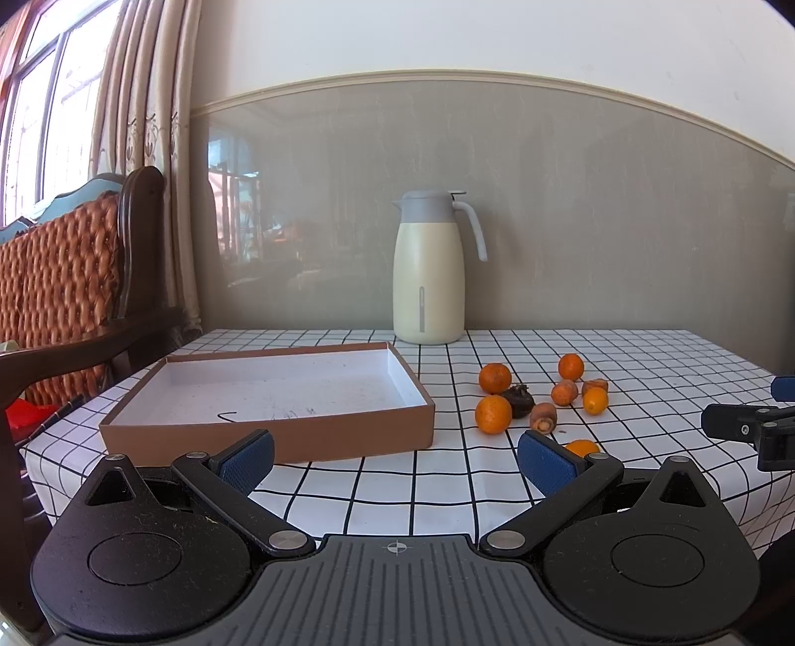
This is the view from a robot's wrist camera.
### Keeping the cardboard box at [327, 402] where it is, which way must the dark wrinkled fruit at [517, 395] be moved to reach it, right or left?
Left.

### Given that the small orange fruit at [492, 411] won't move, must the cardboard box at [327, 402] go left or right to reach it?
Right.

### Does the small orange fruit at [492, 411] have a width above 1.9 cm? Answer yes or no.
Yes.

### Toward the cream thermos jug: does the dark wrinkled fruit at [517, 395] go closer to the camera or farther from the camera?
Farther.

### Relative to the small orange fruit at [492, 411], is the cream thermos jug closer to or farther from the camera?
Farther.

### what's the camera-frame offset from the cream thermos jug at [429, 254] to the cardboard box at [327, 402] (left/right, up/down, forward/back)? I need it in cm. Round it.
Left 14 cm; down 22 cm; back 19 cm.

